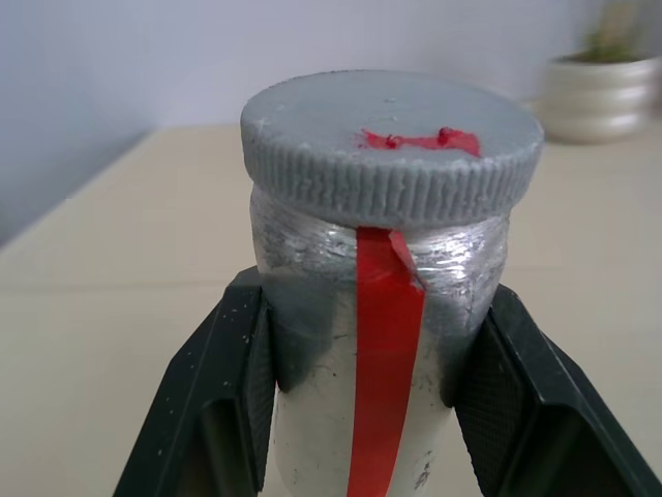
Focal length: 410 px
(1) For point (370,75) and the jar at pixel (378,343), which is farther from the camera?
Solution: point (370,75)
